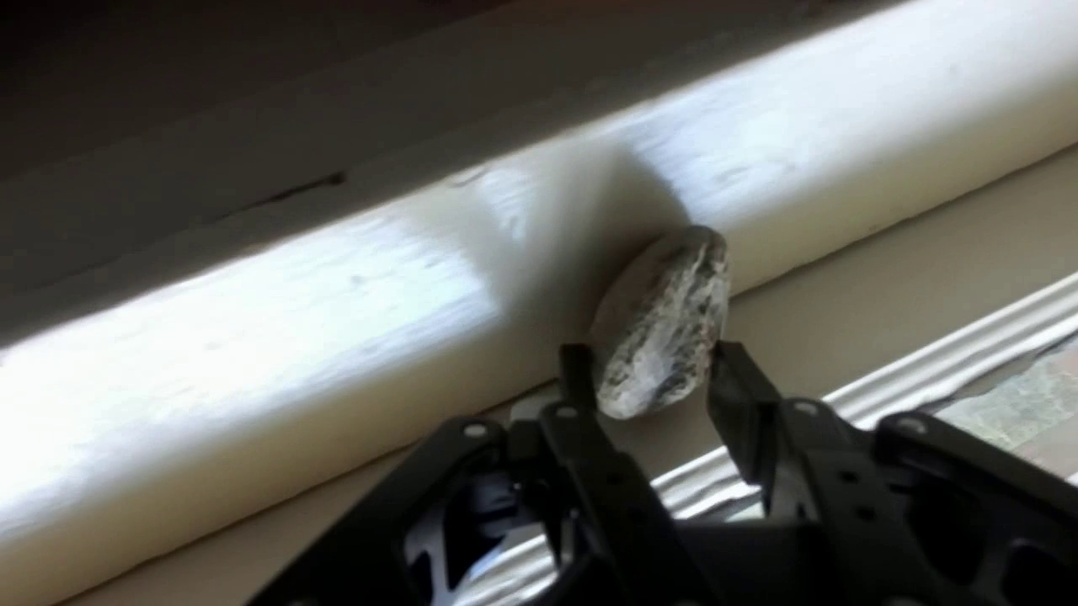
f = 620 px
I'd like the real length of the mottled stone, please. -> 5.2 cm.
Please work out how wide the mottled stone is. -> 3.1 cm.
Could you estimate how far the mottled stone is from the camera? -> 15.0 cm.
